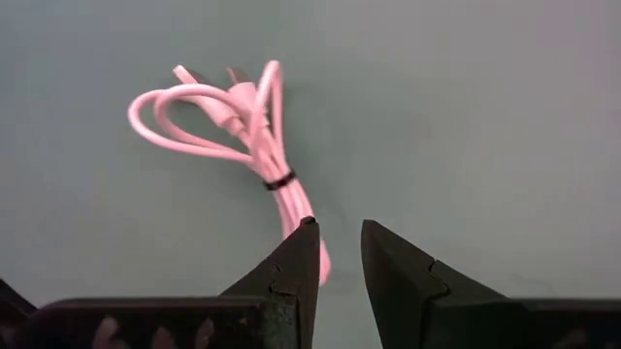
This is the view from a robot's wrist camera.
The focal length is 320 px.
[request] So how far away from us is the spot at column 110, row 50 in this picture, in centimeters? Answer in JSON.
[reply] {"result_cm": 12.9}
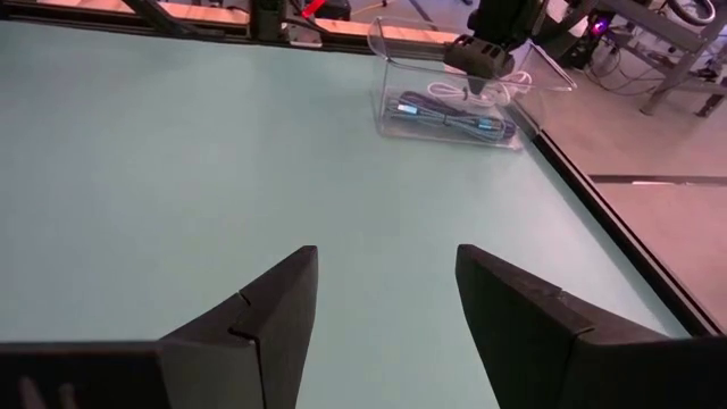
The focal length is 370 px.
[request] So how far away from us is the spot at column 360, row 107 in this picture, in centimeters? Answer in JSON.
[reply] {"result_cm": 49.8}
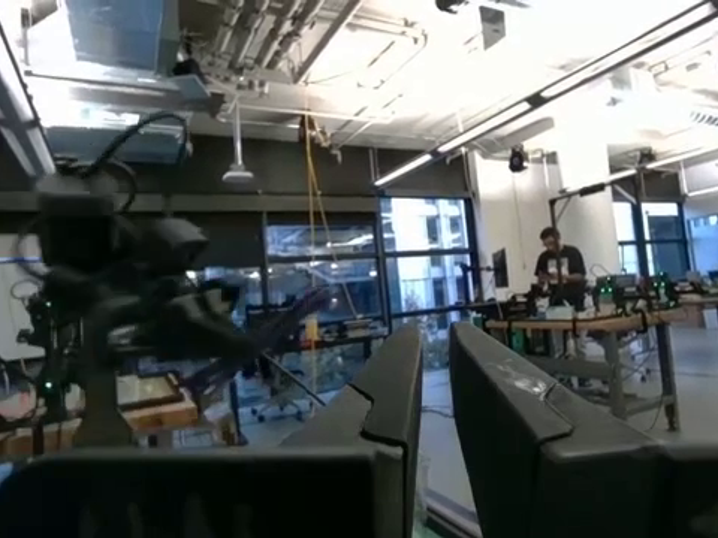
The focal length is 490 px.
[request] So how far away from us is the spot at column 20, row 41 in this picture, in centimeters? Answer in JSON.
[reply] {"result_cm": 298.9}
